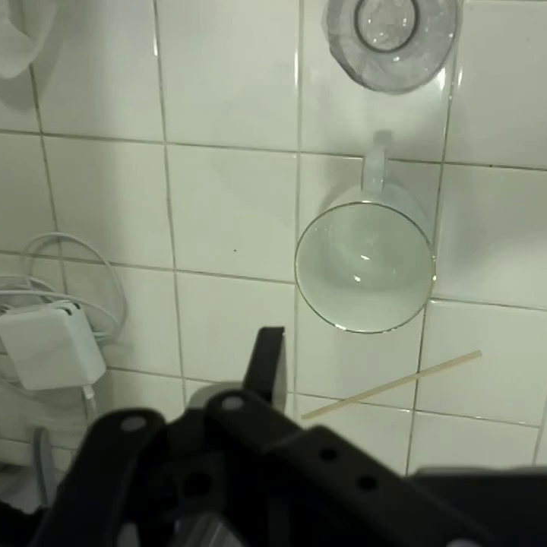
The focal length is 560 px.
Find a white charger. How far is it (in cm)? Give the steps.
Location: (51, 346)
Opposite edges: (33, 305), (70, 387)
Span in the image = √((70 − 33)² + (387 − 305)²) = 90 px
Real span ≈ 8.5 cm
Distance from the camera = focal length × real span / span in the image = 560 × 8.5 / 90 = 52.9 cm
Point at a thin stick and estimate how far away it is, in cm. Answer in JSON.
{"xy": [391, 385], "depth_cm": 49.4}
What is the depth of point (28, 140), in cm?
47.9
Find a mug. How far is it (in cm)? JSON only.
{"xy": [365, 266], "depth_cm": 38.4}
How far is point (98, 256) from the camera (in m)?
0.507
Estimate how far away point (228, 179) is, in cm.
45.7
